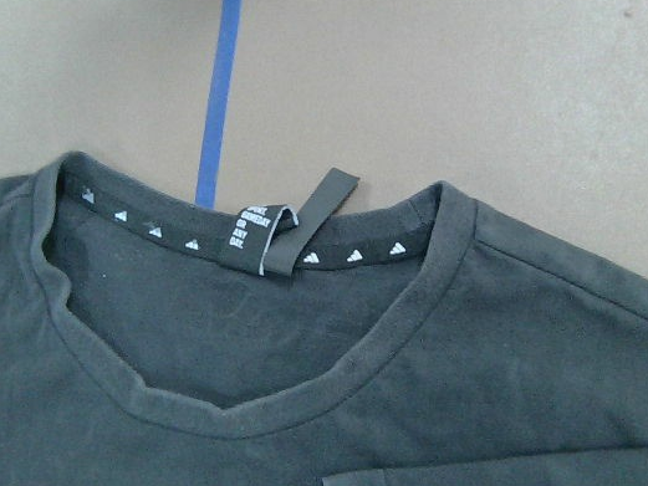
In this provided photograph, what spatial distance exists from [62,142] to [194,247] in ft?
0.316

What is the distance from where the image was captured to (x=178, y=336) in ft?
0.861

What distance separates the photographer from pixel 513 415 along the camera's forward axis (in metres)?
0.230

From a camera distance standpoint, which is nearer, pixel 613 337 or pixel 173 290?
pixel 613 337

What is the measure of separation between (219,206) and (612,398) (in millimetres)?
187

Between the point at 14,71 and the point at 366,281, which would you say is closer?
the point at 366,281

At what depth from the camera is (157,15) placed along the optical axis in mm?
299

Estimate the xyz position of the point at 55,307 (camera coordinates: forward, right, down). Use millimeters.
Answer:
(271, -127, 31)

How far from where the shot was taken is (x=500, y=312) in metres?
0.239

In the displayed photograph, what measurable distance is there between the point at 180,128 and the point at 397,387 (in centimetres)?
16.2

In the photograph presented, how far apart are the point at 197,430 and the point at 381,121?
6.39 inches

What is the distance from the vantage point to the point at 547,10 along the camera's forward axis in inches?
10.39

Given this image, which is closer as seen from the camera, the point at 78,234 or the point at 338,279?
the point at 338,279

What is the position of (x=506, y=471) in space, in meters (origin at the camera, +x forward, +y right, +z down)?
(0.225, 0.072, 0.090)

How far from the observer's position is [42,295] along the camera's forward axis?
10.86 inches

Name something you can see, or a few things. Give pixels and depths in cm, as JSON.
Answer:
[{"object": "neck label", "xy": [251, 236], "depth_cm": 25.7}]

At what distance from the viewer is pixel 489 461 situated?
22.7cm

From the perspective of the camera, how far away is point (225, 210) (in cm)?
27.4
